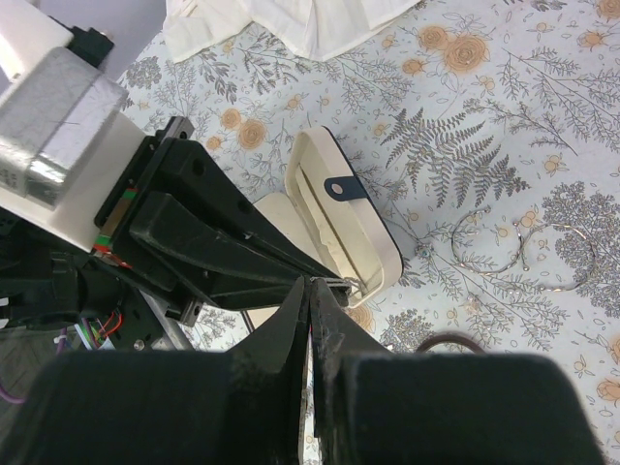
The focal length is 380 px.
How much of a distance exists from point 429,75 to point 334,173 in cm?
19.9

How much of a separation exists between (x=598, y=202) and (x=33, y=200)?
1.405 ft

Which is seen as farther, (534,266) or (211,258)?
(534,266)

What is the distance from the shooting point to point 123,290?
0.499 metres

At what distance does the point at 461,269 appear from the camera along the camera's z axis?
38.4cm

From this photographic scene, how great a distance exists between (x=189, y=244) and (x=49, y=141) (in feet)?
0.228

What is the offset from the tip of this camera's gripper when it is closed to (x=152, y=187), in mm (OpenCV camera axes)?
(-69, -40, 15)

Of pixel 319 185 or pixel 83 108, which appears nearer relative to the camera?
pixel 83 108

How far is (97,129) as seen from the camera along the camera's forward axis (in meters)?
0.118

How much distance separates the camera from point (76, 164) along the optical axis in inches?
4.50

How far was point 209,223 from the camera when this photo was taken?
7.39 inches

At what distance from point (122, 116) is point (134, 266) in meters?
0.064

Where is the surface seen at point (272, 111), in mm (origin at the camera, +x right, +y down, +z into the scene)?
(-51, -158, 479)

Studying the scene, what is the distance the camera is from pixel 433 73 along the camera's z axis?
1.377 ft

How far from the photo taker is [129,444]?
30 mm

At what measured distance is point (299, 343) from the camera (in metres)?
0.084

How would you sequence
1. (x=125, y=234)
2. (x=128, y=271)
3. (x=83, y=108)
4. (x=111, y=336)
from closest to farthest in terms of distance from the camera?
(x=83, y=108), (x=125, y=234), (x=128, y=271), (x=111, y=336)

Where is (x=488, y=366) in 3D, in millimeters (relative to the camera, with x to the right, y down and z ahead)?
(16, 12, 33)

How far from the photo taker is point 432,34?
0.426 meters

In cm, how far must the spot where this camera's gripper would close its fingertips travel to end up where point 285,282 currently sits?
5.2

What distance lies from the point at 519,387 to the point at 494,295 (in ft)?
1.240

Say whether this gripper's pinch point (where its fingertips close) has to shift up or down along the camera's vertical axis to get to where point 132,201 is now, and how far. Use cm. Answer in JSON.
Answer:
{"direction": "up", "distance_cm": 3.3}

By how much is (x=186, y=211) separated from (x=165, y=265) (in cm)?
3.3

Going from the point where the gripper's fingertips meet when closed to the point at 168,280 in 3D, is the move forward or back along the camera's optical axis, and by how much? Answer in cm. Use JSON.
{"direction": "forward", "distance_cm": 3.9}

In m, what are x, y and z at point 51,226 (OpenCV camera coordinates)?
(-0.098, -0.004, 0.141)

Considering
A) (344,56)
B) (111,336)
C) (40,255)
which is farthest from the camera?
(111,336)

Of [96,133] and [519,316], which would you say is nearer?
[96,133]
